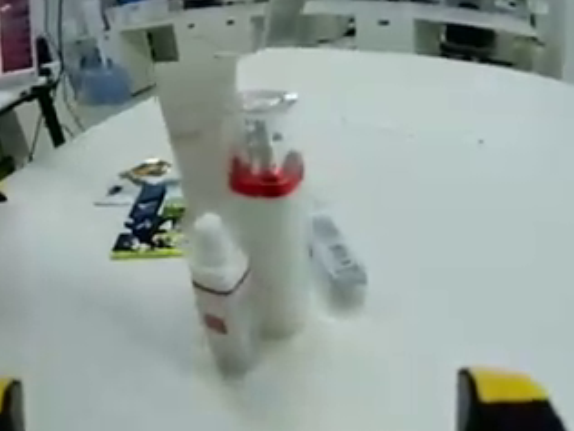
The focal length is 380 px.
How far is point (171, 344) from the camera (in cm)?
27.2
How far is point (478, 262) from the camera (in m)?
0.286
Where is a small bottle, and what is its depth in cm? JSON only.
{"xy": [217, 260], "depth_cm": 19.5}
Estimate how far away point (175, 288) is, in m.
0.323
